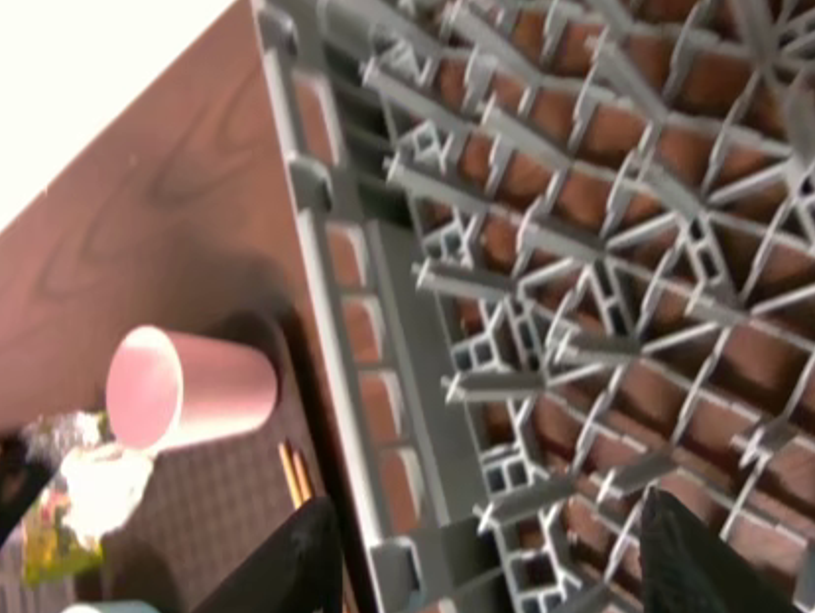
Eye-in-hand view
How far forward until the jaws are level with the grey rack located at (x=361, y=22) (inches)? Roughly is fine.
14 inches forward.

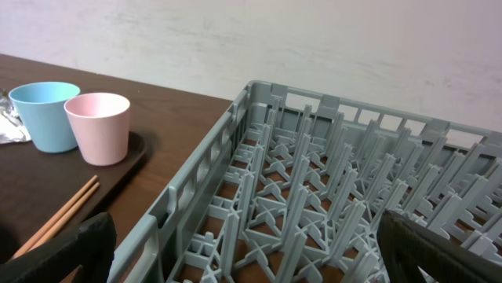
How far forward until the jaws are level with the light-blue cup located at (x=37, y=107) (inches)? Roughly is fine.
9 inches forward.

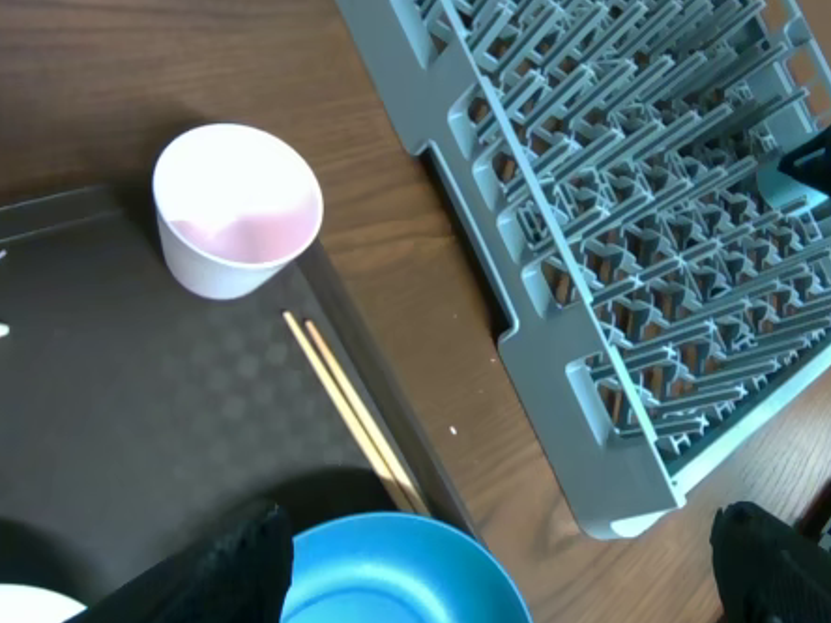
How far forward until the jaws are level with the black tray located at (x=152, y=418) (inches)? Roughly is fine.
8 inches forward.

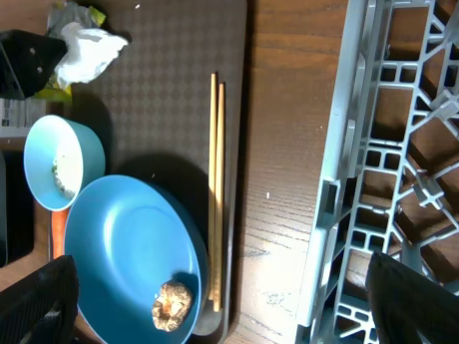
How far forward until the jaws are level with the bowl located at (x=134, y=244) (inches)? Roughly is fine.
10 inches forward.

